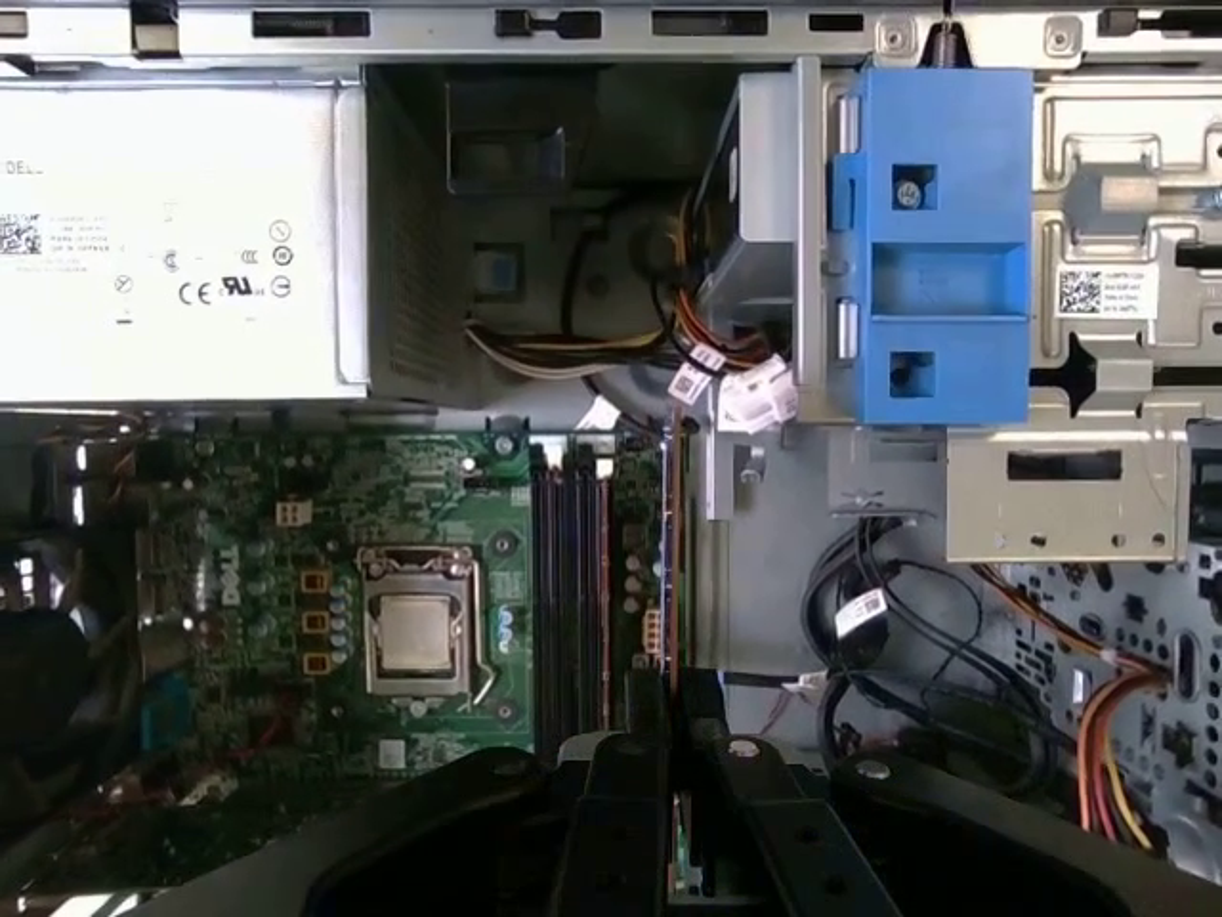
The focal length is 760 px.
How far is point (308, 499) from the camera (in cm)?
33.2
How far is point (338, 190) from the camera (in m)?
0.185
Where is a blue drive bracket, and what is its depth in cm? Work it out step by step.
Position in the image: (930, 195)
Endpoints: (928, 425), (933, 69)
Span in the image = sqrt((933 - 928)^2 + (425 - 69)^2) = 356 px
Real span ≈ 8.2 cm
Distance from the camera = focal length * real span / span in the image = 760 * 8.2 / 356 = 17.5 cm
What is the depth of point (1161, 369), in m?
0.184
